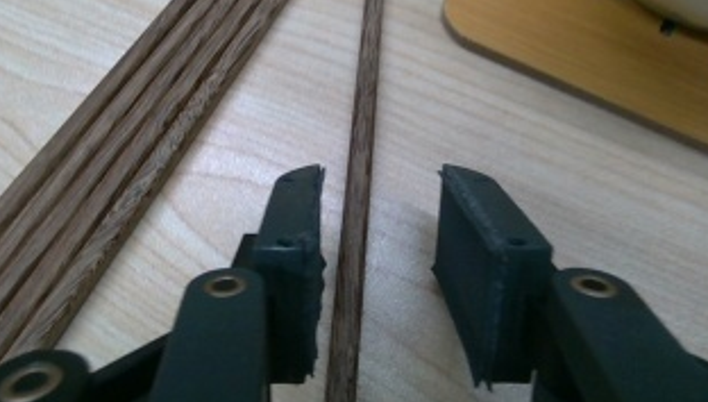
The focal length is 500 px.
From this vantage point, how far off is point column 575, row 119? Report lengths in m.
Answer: 0.129 meters.
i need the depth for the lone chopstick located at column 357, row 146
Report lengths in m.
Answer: 0.126 meters.
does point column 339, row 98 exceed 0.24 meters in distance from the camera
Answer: No.
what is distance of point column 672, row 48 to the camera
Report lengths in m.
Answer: 0.132 meters.
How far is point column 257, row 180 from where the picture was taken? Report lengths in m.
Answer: 0.124 meters.
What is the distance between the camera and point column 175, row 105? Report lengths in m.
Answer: 0.126 meters.
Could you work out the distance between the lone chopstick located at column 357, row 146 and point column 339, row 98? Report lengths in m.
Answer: 0.015 meters.
